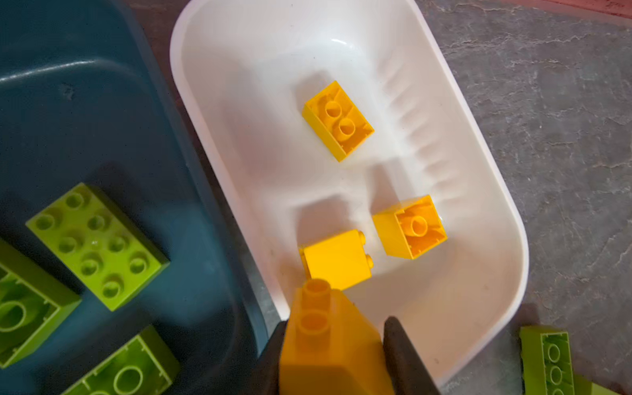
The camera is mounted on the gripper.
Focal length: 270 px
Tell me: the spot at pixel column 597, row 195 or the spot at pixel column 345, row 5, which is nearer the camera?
Closer: the spot at pixel column 345, row 5
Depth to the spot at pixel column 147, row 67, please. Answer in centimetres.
It's 13.5 cm away.
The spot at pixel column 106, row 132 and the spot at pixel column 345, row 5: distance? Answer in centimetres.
Around 18.4 cm.
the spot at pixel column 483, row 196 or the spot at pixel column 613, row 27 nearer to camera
The spot at pixel column 483, row 196 is in front.
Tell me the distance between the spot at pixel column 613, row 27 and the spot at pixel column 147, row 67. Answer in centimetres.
Around 54.5 cm, point to point.
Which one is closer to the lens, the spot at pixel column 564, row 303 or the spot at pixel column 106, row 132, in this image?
The spot at pixel column 106, row 132 sits closer.
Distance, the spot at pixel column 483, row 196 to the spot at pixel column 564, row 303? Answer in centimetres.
17.2 cm or so.
